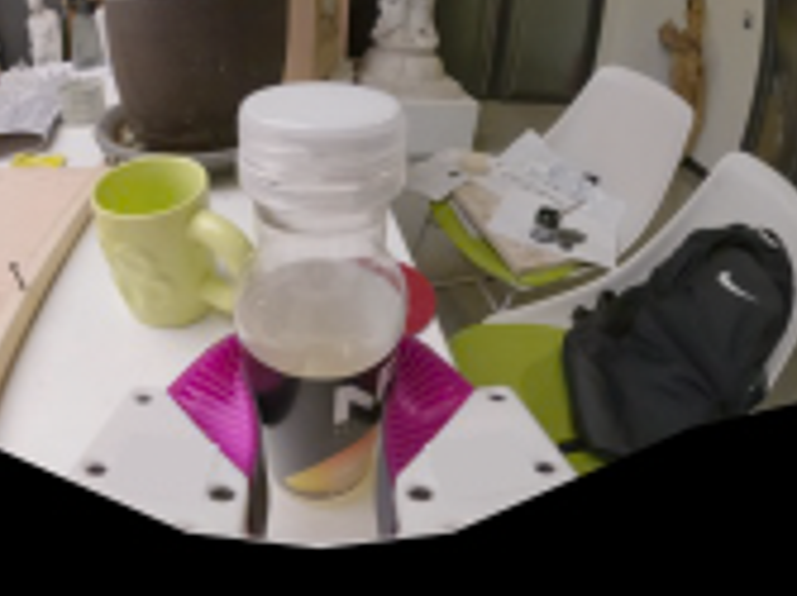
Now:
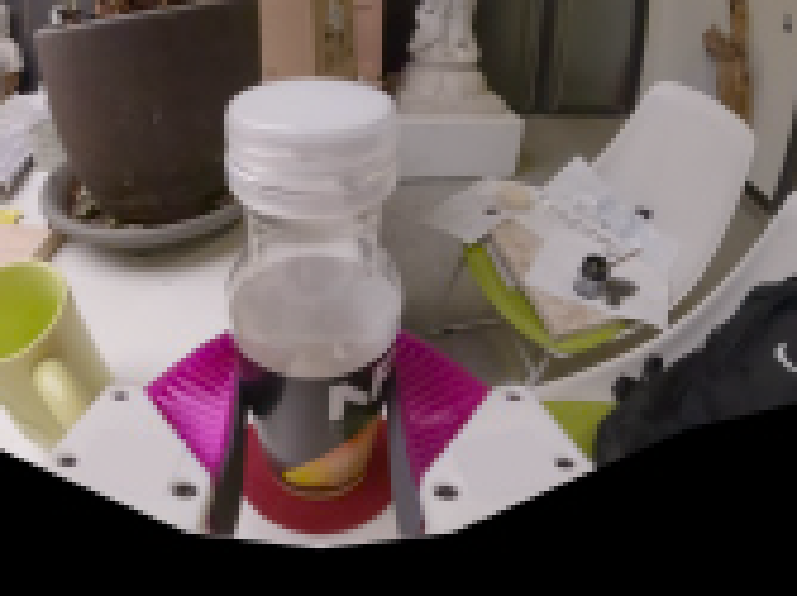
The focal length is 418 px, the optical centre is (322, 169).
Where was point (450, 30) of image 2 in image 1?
[412, 19]
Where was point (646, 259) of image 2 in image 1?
[595, 217]
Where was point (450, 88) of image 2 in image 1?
[411, 72]
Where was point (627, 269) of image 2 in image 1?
[578, 221]
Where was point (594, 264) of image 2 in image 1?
[546, 215]
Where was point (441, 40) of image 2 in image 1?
[403, 27]
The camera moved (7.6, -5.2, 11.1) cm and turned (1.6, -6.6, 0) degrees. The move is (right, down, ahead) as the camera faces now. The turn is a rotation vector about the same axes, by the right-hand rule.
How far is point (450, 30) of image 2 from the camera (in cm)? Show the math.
In image 1: (412, 19)
Lens distortion: too large to triangulate
Estimated depth ≈ 193.9 cm
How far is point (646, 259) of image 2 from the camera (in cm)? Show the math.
In image 1: (595, 217)
Lens distortion: too large to triangulate
Estimated depth ≈ 64.9 cm
